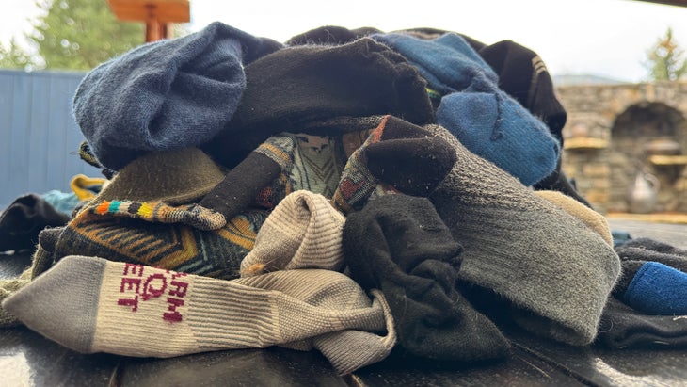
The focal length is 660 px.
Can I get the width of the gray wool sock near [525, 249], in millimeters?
102 mm
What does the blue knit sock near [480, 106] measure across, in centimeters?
8.6 cm
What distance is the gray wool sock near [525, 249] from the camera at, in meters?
0.600 m
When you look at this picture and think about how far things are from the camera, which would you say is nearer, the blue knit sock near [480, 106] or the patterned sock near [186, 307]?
the patterned sock
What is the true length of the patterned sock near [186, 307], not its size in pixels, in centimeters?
30.0 cm
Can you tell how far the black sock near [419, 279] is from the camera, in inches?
20.2 in
